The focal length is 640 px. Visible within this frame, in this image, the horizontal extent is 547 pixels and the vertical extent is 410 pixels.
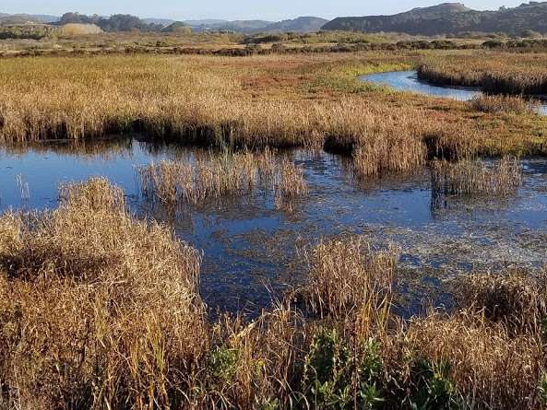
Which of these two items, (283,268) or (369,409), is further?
(283,268)

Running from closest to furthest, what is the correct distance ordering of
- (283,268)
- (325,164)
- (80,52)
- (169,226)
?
(283,268)
(169,226)
(325,164)
(80,52)

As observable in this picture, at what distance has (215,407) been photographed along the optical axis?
16.1ft

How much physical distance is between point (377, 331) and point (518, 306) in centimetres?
270

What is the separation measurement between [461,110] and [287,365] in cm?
2130

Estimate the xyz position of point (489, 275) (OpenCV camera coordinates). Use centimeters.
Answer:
(295, 96, 853)

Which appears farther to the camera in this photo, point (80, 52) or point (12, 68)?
point (80, 52)

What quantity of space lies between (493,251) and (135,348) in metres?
7.42

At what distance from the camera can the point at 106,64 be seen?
43865 millimetres

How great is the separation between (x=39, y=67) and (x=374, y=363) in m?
39.3

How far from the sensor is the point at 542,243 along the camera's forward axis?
1111cm

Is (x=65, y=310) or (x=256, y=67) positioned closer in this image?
(x=65, y=310)

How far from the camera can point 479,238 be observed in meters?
11.6

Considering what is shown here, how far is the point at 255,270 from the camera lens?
10463 mm

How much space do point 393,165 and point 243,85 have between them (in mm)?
19539

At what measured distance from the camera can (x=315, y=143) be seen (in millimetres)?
19911

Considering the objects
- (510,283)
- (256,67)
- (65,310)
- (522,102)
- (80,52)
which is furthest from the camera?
(80,52)

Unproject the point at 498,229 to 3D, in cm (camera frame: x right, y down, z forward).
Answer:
(434, 48, 1201)

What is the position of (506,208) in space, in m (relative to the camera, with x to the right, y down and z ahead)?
(5.03, 0.08, 13.39)

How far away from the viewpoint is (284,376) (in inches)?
203

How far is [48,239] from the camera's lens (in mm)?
8927

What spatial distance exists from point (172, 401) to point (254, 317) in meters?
3.49

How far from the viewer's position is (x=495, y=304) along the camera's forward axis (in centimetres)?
785
